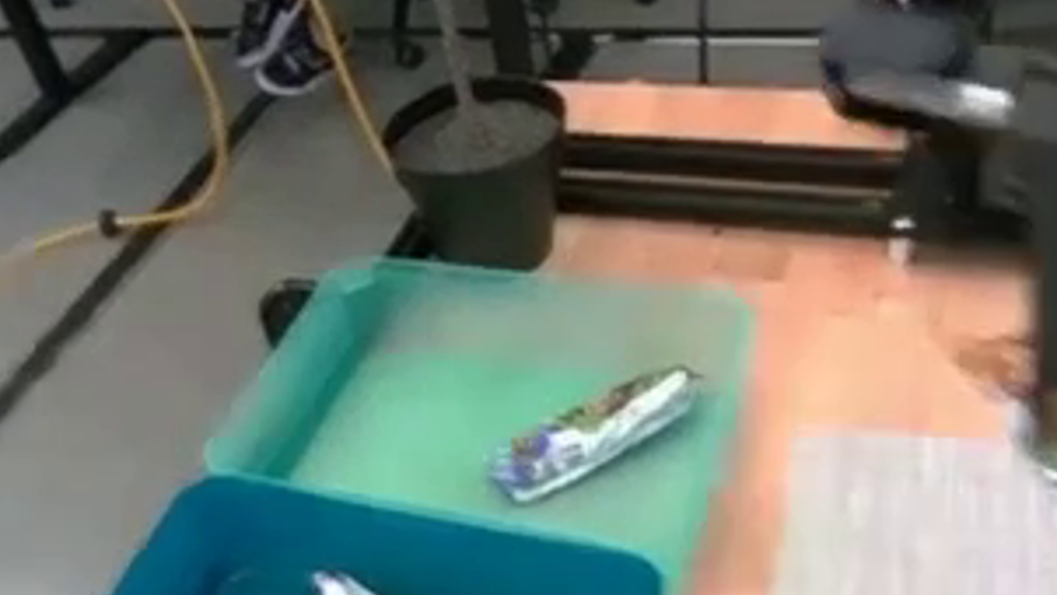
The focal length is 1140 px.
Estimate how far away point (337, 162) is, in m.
2.663
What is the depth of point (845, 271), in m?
0.713
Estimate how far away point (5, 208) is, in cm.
280.6
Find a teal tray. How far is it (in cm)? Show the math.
Position in the image: (439, 358)
Edge pixels: (285, 337), (730, 447)
Size in pixels = √((730 − 285)² + (447 − 337)²) = 458 px
Actual size ≈ 26.2 cm
Distance from the camera = focal length × actual size / size in pixels = 1140 × 26.2 / 458 = 65.2 cm
